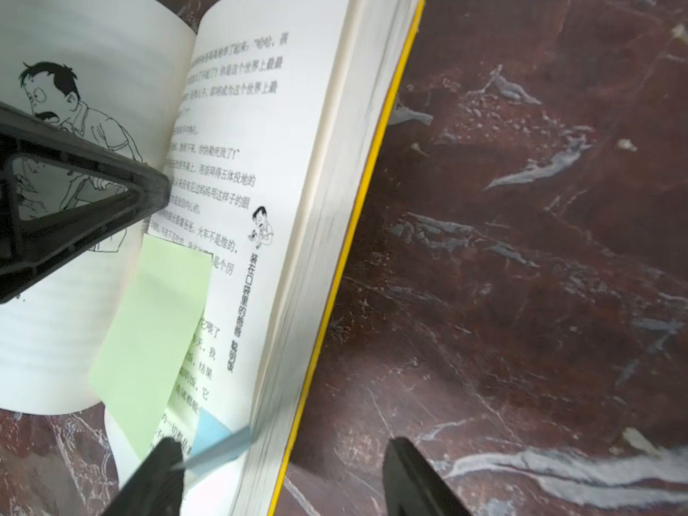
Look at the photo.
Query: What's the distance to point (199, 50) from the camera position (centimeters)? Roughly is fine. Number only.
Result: 16
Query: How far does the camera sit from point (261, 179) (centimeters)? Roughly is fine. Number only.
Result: 12
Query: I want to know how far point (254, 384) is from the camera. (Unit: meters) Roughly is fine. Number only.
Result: 0.12
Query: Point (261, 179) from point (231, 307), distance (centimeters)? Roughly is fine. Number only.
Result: 4
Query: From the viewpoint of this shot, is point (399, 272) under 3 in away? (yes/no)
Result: no
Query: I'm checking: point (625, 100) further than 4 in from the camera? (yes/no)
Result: yes
